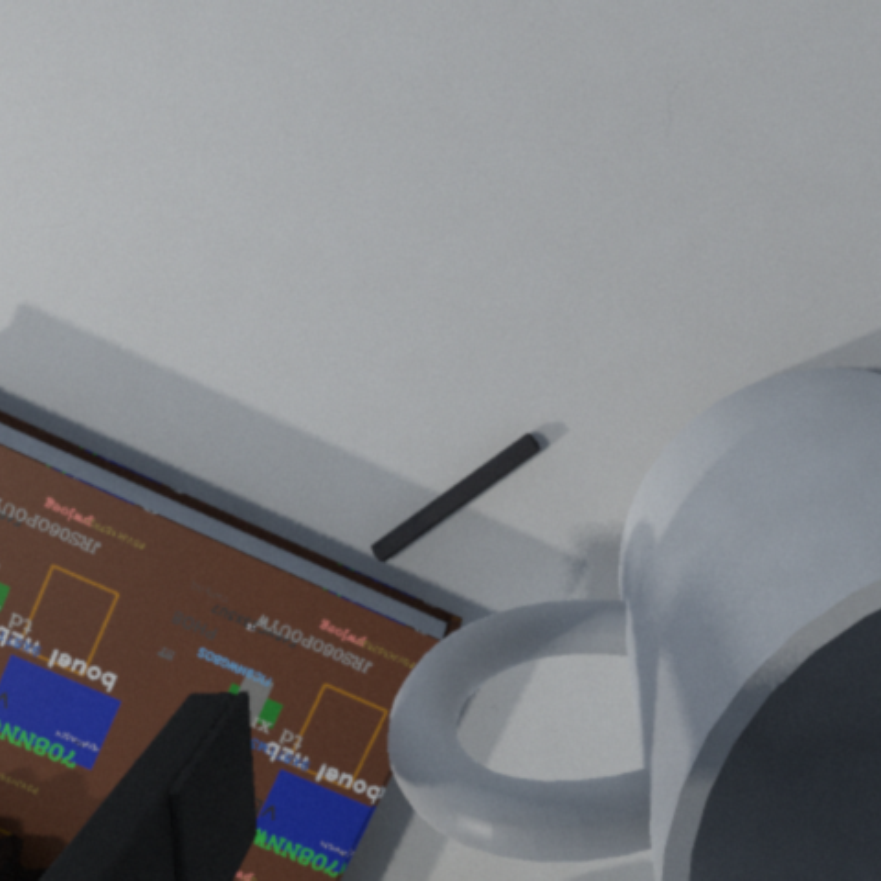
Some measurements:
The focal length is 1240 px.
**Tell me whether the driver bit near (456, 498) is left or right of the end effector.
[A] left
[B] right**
A

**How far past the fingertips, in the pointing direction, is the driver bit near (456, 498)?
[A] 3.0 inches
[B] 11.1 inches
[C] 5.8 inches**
A

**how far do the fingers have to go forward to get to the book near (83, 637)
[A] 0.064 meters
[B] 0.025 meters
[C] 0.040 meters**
A

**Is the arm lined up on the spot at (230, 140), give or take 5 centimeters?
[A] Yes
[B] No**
B

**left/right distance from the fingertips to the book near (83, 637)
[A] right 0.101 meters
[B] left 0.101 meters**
B

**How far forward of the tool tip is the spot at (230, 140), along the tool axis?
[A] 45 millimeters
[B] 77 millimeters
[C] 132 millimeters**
B

